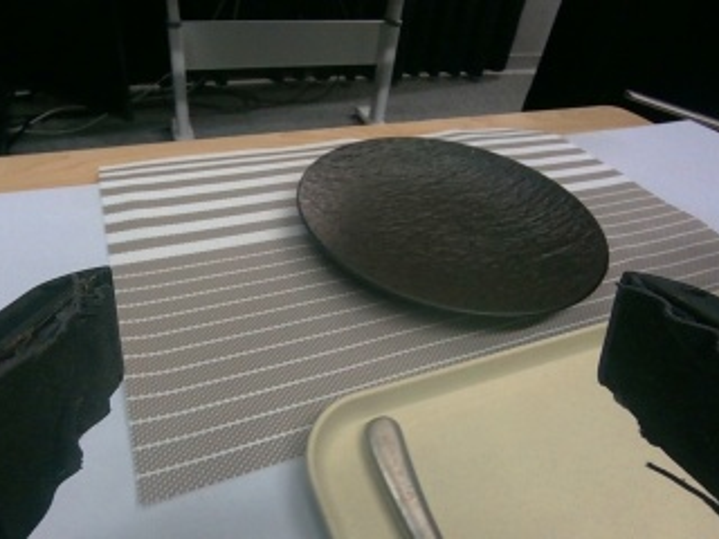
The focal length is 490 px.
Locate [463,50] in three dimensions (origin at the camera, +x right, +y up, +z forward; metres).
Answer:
(0.509, 1.084, 2.464)

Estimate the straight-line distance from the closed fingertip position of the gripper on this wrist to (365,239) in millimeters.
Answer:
207

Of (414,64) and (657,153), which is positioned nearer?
(657,153)

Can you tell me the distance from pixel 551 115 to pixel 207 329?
21.31 inches

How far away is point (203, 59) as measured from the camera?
1567 mm

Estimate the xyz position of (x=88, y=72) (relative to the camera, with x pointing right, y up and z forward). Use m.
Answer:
(-0.851, 0.618, 1.452)

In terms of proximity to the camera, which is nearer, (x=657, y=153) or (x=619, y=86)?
(x=657, y=153)

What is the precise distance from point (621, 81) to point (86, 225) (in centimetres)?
134.3

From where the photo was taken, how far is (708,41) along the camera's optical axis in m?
1.056

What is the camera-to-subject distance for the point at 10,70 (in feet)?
5.042

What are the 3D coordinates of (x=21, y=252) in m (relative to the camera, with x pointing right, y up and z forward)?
(-0.207, 0.010, 0.279)

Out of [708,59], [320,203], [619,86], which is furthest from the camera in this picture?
[619,86]

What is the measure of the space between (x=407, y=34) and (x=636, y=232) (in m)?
2.166

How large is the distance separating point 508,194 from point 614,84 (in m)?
1.125

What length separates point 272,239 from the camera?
1.064 feet

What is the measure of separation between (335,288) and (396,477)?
0.122 meters

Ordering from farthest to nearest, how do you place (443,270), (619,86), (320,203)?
(619,86) → (320,203) → (443,270)

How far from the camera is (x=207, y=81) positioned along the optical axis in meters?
2.036

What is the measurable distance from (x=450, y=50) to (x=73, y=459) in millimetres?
2651

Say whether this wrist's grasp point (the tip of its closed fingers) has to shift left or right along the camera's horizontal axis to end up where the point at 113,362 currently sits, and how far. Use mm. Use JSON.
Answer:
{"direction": "left", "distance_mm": 42}

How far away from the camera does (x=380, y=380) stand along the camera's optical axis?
0.249m

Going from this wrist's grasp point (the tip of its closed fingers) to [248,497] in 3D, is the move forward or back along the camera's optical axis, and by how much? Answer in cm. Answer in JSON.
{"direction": "forward", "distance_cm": 7.9}

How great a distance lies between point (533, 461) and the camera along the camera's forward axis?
0.738 feet

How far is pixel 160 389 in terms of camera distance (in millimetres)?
223

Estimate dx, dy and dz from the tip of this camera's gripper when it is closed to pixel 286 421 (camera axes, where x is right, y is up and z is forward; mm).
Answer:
(-33, -62, 108)

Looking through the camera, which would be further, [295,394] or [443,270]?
[443,270]

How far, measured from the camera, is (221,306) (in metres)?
0.270
